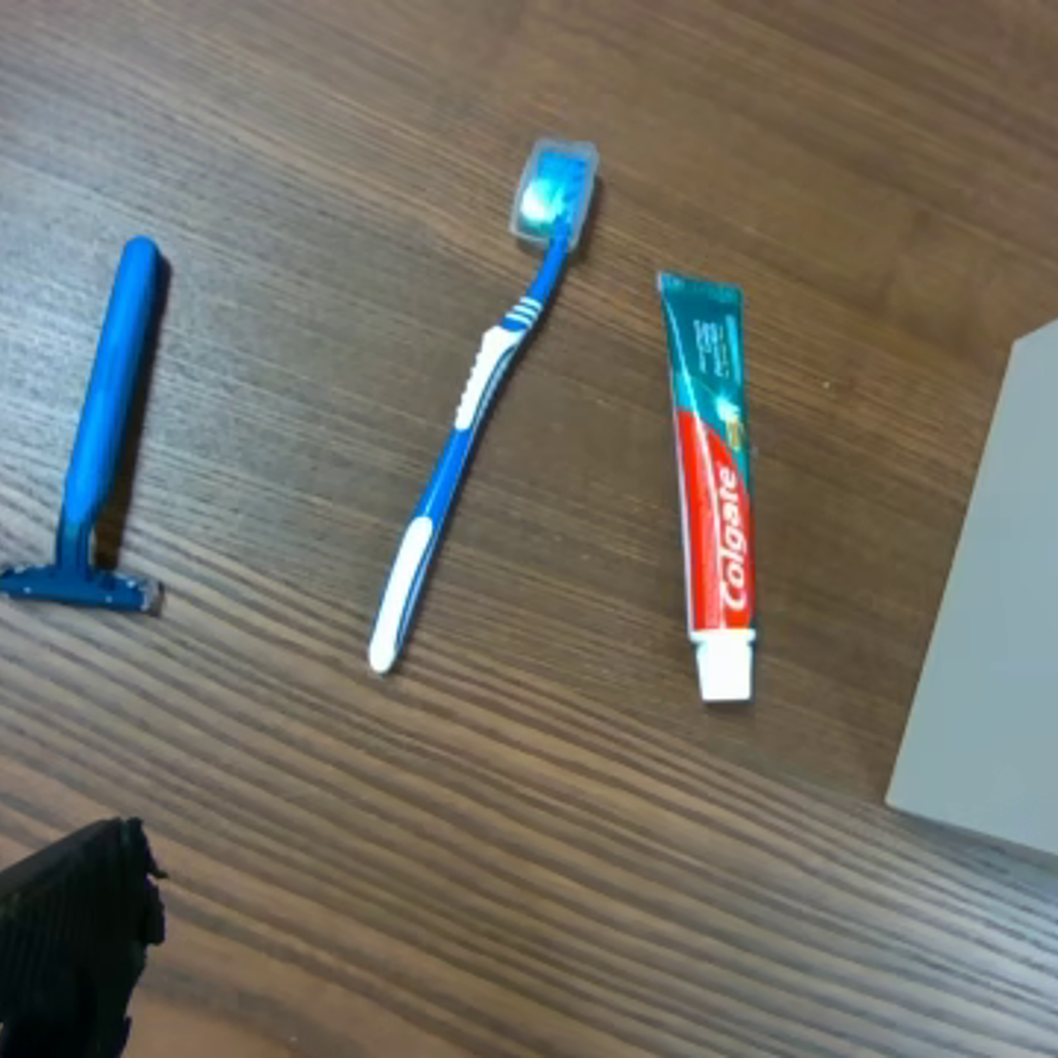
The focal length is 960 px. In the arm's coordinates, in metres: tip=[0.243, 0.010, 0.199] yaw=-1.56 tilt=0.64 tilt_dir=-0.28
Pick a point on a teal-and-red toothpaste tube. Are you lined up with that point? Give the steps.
Teal-and-red toothpaste tube: pixel (703, 307)
Spot straight below the gripper: (466, 738)
Offset right in the picture ≈ 0.075 m
Offset up in the picture ≈ 0.144 m
Picture right, in the arm's axes = (cos(yaw), sin(yaw)) = (cos(-1.56), sin(-1.56)) = (0.011, -1.000)
Picture up, in the arm's axes = (-sin(yaw), cos(yaw)) = (1.000, 0.011)
Move = offset right * picture right + offset up * picture up = 0.075 * (0.011, -1.000) + 0.144 * (1.000, 0.011) = (0.145, -0.073) m
New position = tip + move = (0.243, 0.010) + (0.145, -0.073) = (0.388, -0.063) m
Length of the move = sqrt(0.145^2 + (-0.073)^2) = 0.162 m
Lined up (within 0.02 m)? 0.162 >= 0.02, so no
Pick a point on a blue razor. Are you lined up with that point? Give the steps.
Blue razor: pixel (69, 583)
Spot straight below the gripper: (466, 738)
Offset right in the picture ≈ -0.116 m
Offset up in the picture ≈ 0.044 m
Picture right, in the arm's axes = (cos(yaw), sin(yaw)) = (cos(-1.56), sin(-1.56)) = (0.011, -1.000)
Picture up, in the arm's axes = (-sin(yaw), cos(yaw)) = (1.000, 0.011)
Move = offset right * picture right + offset up * picture up = -0.116 * (0.011, -1.000) + 0.044 * (1.000, 0.011) = (0.043, 0.116) m
New position = tip + move = (0.243, 0.010) + (0.043, 0.116) = (0.286, 0.126) m
Length of the move = sqrt(0.043^2 + 0.116^2) = 0.124 m
Lined up (within 0.02 m)? 0.124 >= 0.02, so no
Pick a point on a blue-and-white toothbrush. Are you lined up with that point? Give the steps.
Blue-and-white toothbrush: pixel (559, 174)
Spot straight below the gripper: (466, 738)
Offset right in the picture ≈ 0.023 m
Offset up in the picture ≈ 0.185 m
Picture right, in the arm's axes = (cos(yaw), sin(yaw)) = (cos(-1.56), sin(-1.56)) = (0.011, -1.000)
Picture up, in the arm's axes = (-sin(yaw), cos(yaw)) = (1.000, 0.011)
Move = offset right * picture right + offset up * picture up = 0.023 * (0.011, -1.000) + 0.185 * (1.000, 0.011) = (0.185, -0.021) m
New position = tip + move = (0.243, 0.010) + (0.185, -0.021) = (0.428, -0.011) m
Length of the move = sqrt(0.185^2 + (-0.021)^2) = 0.186 m
Lined up (within 0.02 m)? 0.186 >= 0.02, so no
